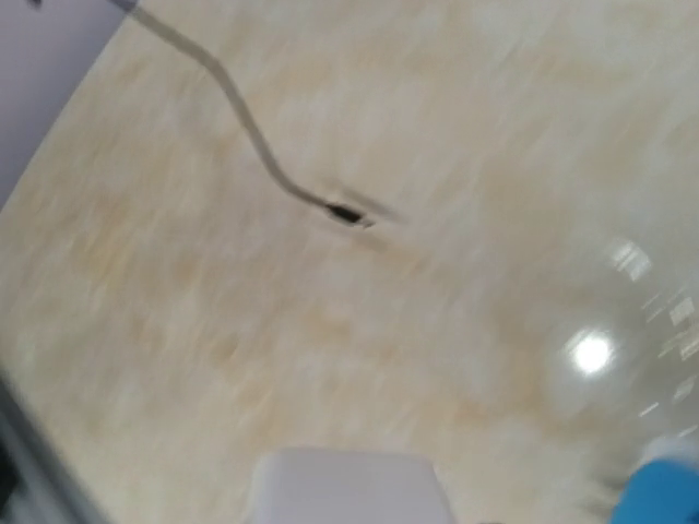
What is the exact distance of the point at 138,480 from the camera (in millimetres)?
325

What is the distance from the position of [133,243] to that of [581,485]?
0.342 metres

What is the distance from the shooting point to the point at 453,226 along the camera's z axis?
0.943 ft

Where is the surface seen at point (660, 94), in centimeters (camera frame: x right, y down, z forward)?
(16.3, -8.7, 25.9)

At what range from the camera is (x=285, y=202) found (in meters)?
0.349

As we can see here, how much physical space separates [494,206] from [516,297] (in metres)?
0.051

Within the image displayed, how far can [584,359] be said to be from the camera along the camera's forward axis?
0.761 ft

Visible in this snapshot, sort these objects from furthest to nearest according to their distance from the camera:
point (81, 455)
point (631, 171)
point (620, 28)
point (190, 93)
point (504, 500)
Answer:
point (190, 93), point (81, 455), point (620, 28), point (631, 171), point (504, 500)

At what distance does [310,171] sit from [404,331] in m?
0.127

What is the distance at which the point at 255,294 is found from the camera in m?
0.334

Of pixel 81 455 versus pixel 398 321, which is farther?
pixel 81 455

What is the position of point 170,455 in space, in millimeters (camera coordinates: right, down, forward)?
(-105, 118, 320)

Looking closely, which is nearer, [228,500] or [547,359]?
[547,359]

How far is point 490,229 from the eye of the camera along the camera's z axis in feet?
0.908

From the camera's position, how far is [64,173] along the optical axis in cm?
50.5

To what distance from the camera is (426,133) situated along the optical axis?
1.044ft

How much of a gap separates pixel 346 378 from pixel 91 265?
25.6cm
